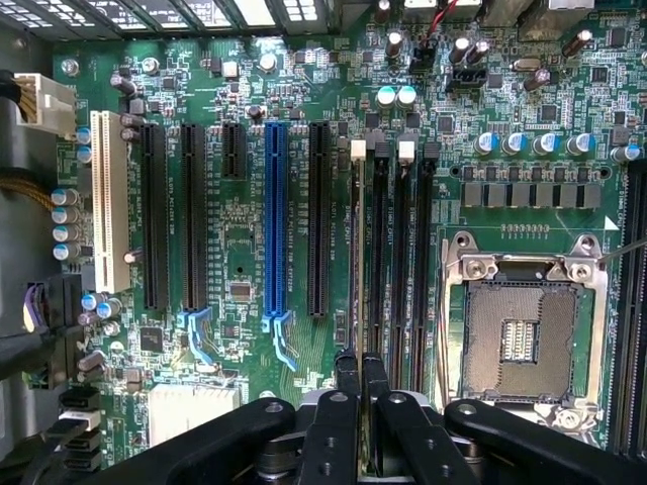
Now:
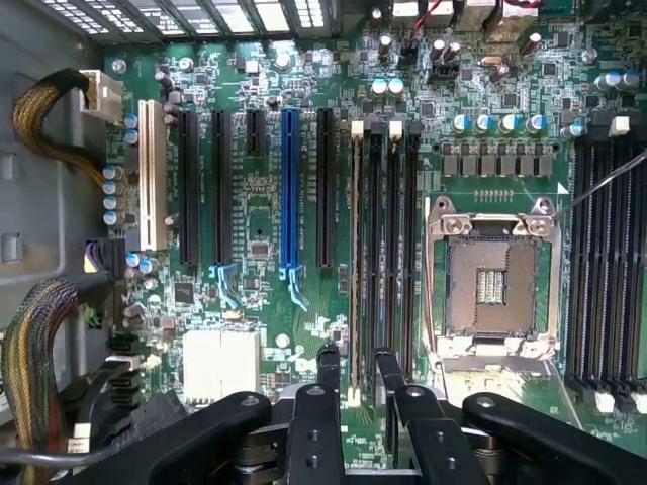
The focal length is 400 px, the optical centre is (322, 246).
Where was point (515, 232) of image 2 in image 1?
[550, 277]
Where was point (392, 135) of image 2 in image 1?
[402, 159]
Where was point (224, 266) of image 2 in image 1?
[197, 313]
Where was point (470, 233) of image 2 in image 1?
[495, 278]
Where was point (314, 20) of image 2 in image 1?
[306, 12]
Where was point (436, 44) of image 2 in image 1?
[458, 44]
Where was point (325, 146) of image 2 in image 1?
[318, 168]
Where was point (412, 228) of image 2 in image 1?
[425, 270]
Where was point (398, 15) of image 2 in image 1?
[411, 6]
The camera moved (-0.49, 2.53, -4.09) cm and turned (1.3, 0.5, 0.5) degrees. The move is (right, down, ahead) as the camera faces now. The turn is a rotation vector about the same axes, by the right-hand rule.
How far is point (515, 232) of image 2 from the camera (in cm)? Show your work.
Match in image 1: (550, 277)
Lens distortion: small
With the camera's turn undone = (550, 277) rotated by (-1.3, -0.5, -0.5) degrees = (546, 284)
Shift in y = 284 − 232 = 52 px
Pixels from centre = 284 − 246 = 38 px
Depth = (focal length × move down − pixels from centre × move ahead) ÷ shift = (400 × 2.53 − 38 × (-4.09)) ÷ 52 = (1012 − (-155.42)) ÷ 52 = 1167.42 ÷ 52 = 22.5 cm
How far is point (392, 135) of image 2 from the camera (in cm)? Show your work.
Match in image 1: (402, 159)
Lens distortion: small
With the camera's turn undone = (402, 159) rotated by (-1.3, -0.5, -0.5) degrees = (397, 168)
Shift in y = 168 − 135 = 33 px
Pixels from centre = 168 − 246 = -78 px
Depth = (focal length × move down − pixels from centre × move ahead) ÷ shift = (400 × 2.53 − (-78) × (-4.09)) ÷ 33 = (1012 − 319.02) ÷ 33 = 692.98 ÷ 33 = 21.0 cm
